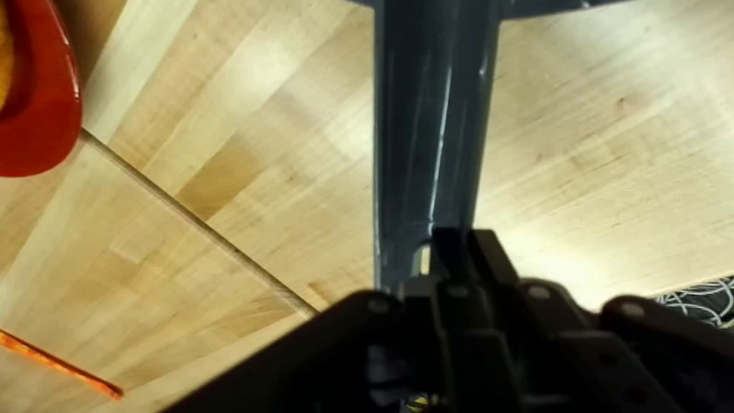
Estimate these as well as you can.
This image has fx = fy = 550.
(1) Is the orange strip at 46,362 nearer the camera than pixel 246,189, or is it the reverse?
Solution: Pixel 246,189
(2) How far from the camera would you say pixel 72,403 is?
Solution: Roughly 808 millimetres
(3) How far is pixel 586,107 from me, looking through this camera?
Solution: Roughly 223 millimetres
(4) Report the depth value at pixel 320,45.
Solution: Roughly 243 millimetres
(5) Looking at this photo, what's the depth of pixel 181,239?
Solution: Roughly 396 millimetres
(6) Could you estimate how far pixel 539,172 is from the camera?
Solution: Roughly 253 millimetres
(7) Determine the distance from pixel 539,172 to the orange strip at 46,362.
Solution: Roughly 681 millimetres
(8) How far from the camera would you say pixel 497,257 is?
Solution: Roughly 147 millimetres
